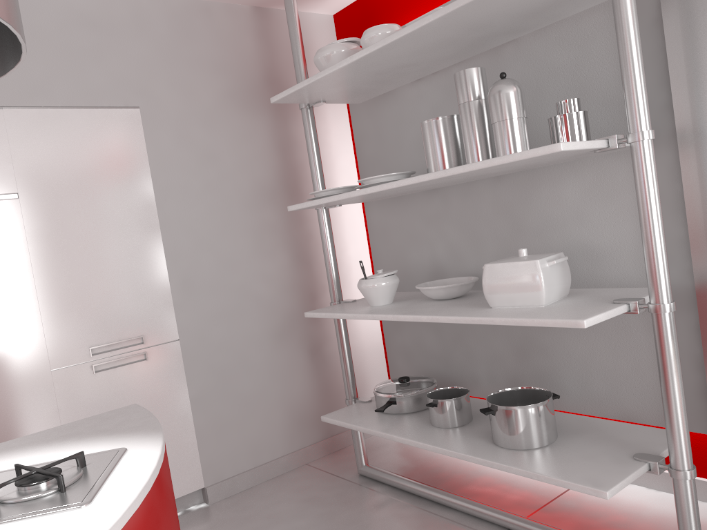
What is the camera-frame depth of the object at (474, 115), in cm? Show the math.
Edges: (468, 68), (481, 161)
True size parallel to the image plane ≈ 32.9 cm
Apparent size = √((481 − 468)² + (161 − 68)²) = 94 px
Focal length ≈ 610 px
Depth = focal length × true size ÷ apparent size = 610 × 32.9 ÷ 94 = 213.5 cm
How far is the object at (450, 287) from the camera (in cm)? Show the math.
Edges: (415, 288), (477, 279)
True size parallel to the image plane ≈ 27.0 cm
Apparent size = √((477 − 415)² + (288 − 279)²) = 63 px
Depth = focal length × true size ÷ apparent size = 610 × 27.0 ÷ 63 = 261.4 cm
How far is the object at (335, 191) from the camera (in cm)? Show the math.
Edges: (311, 196), (360, 185)
True size parallel to the image plane ≈ 23.0 cm
Apparent size = √((360 − 311)² + (196 − 185)²) = 50 px
Depth = focal length × true size ÷ apparent size = 610 × 23.0 ÷ 50 = 280.6 cm
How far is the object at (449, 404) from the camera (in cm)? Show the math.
Edges: (425, 405), (471, 405)
True size parallel to the image plane ≈ 19.1 cm
Apparent size = 471 − 425 = 46 px
Depth = focal length × true size ÷ apparent size = 610 × 19.1 ÷ 46 = 253.3 cm
